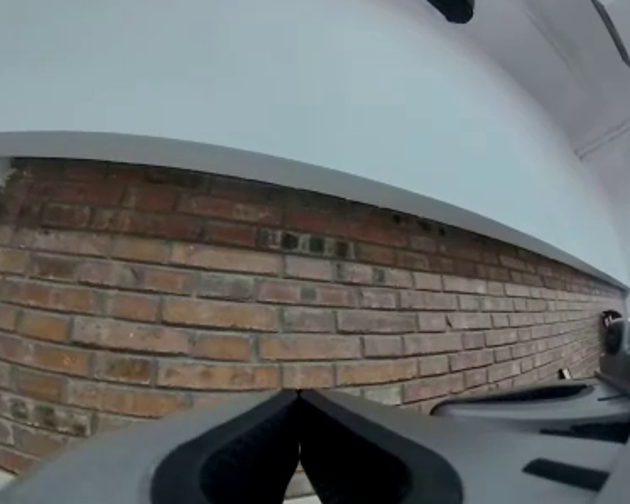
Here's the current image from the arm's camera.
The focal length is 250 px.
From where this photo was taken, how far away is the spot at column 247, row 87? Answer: about 48.1cm
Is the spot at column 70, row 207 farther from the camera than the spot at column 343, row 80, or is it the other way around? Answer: the spot at column 343, row 80
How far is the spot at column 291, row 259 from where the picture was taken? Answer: about 56.6cm
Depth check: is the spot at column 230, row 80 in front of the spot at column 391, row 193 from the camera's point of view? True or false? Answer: true
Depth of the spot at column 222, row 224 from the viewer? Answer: about 53.0cm
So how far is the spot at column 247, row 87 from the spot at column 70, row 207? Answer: about 46.5cm
